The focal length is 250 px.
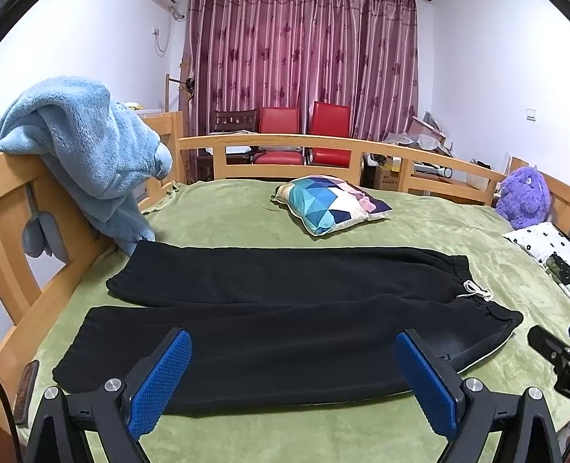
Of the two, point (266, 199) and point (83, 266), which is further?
point (266, 199)

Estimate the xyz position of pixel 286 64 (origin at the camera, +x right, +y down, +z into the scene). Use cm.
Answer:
(0.2, -162.7, 206.6)

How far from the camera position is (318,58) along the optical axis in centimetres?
203.7

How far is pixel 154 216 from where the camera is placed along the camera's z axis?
892 millimetres

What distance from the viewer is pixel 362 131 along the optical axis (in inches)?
93.67

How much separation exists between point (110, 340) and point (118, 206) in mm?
349

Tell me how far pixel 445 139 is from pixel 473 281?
6.615 ft

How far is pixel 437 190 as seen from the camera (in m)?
1.216

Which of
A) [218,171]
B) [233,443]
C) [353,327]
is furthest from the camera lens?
[218,171]

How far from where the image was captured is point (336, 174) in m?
1.201

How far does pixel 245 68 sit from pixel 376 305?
2.447 metres

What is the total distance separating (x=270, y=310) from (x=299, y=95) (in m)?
2.286

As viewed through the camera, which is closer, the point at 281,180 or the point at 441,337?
the point at 441,337

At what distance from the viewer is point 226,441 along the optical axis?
0.236 meters

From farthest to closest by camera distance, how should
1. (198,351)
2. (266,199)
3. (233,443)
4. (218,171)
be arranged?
1. (218,171)
2. (266,199)
3. (198,351)
4. (233,443)

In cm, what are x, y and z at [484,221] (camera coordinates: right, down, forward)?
(104.6, -8.5, 103.3)

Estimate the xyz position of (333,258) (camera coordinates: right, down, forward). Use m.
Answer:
(0.124, 0.069, 0.637)

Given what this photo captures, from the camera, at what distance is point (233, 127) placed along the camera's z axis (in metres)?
2.260

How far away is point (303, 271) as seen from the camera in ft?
1.962

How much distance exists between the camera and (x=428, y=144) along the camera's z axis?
74.77 inches

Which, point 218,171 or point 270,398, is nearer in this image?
point 270,398

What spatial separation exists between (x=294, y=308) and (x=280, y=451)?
25.3cm

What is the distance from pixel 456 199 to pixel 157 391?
160.0cm
